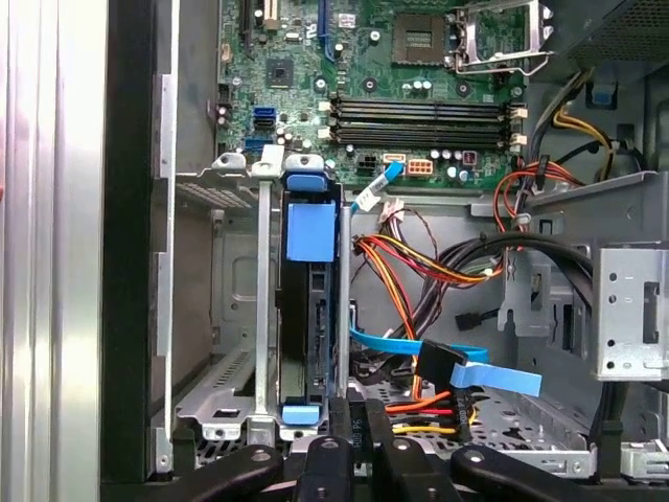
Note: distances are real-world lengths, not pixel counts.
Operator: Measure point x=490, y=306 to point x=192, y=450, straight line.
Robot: They're about 260 millimeters apart.
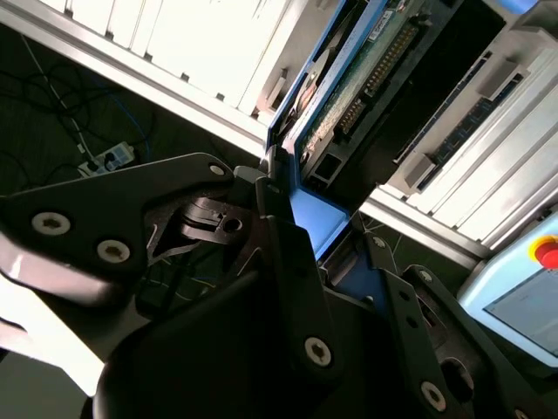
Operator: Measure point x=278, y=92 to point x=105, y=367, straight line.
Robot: They're about 306 millimeters apart.
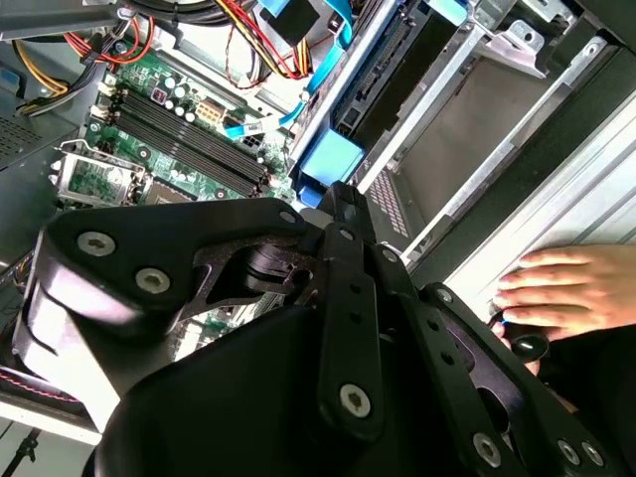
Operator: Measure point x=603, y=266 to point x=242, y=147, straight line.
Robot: They're about 367 millimeters apart.
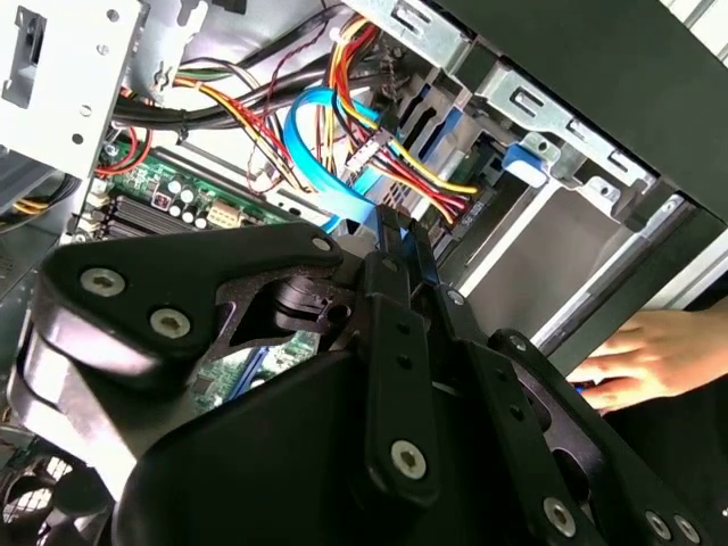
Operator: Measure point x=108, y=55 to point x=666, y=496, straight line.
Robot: They're about 178 millimeters apart.
